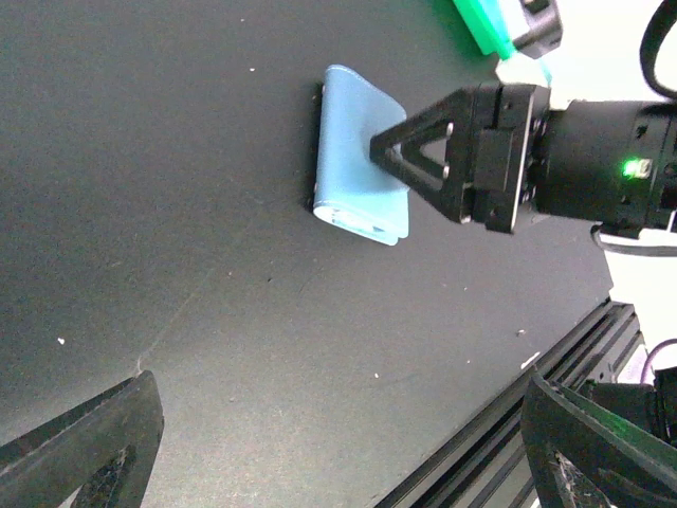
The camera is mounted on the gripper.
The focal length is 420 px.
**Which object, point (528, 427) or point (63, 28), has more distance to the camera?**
point (63, 28)

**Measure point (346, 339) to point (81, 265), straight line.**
~0.146 metres

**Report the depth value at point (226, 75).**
~0.232 metres

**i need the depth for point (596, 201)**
~0.179 metres

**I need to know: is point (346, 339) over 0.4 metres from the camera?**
no

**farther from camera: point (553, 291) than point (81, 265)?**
yes

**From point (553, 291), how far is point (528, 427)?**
~0.430 metres

